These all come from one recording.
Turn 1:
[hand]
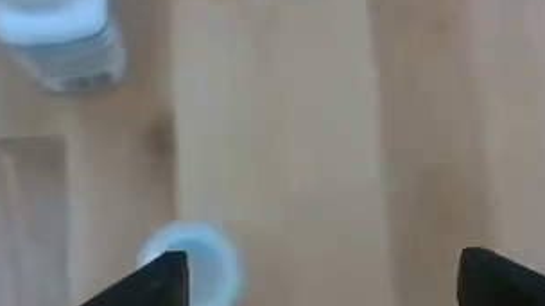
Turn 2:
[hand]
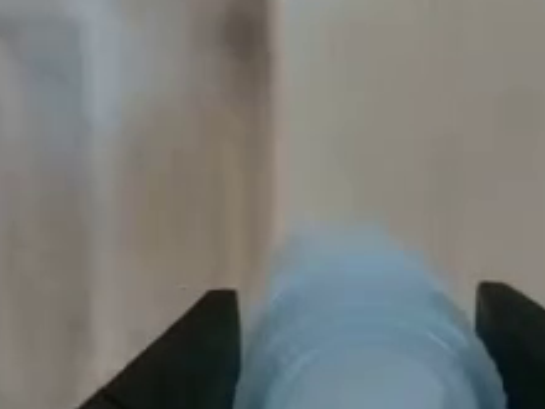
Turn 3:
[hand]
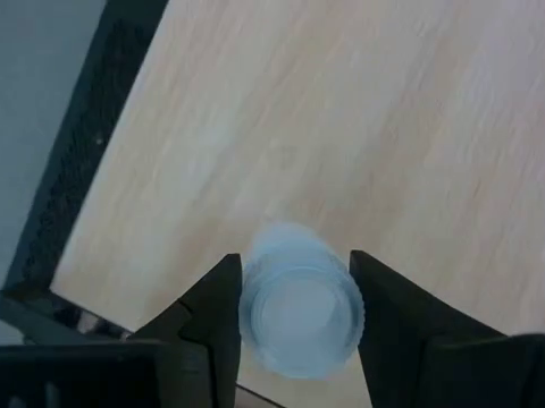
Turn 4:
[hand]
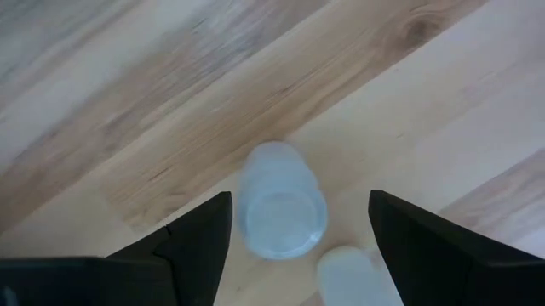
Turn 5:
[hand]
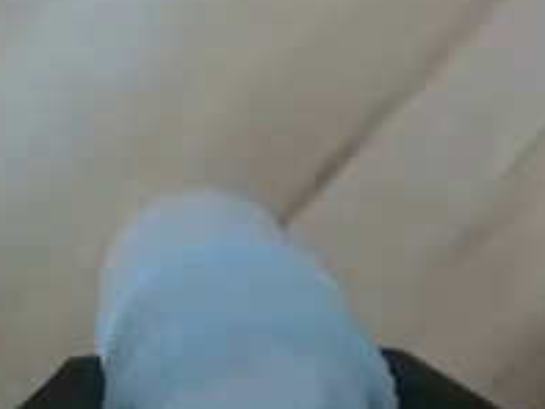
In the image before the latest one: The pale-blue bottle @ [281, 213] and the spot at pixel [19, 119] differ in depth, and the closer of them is the pale-blue bottle @ [281, 213].
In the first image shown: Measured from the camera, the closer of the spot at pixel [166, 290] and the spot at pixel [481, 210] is the spot at pixel [166, 290].
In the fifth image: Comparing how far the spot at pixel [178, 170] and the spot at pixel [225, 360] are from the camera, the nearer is the spot at pixel [225, 360].
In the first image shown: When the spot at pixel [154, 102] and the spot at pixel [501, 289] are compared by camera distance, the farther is the spot at pixel [154, 102].
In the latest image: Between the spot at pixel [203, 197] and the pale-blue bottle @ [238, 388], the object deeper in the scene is the spot at pixel [203, 197].
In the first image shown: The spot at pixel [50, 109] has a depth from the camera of 23 cm.
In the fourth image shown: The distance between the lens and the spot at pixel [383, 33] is 13 cm.
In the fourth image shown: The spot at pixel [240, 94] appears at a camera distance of 14 cm.
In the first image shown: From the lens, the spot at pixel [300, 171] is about 24 cm away.
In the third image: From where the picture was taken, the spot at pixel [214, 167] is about 16 cm away.
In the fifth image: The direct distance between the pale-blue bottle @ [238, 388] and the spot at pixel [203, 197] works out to 8 cm.
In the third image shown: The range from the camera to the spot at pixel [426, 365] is 6 cm.
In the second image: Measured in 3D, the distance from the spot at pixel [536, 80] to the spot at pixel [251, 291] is 8 cm.
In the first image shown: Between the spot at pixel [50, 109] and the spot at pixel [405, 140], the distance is 15 cm.
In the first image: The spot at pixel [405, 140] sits 25 cm from the camera.
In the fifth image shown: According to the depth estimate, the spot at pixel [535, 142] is 33 cm from the camera.
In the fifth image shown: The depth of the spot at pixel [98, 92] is 17 cm.
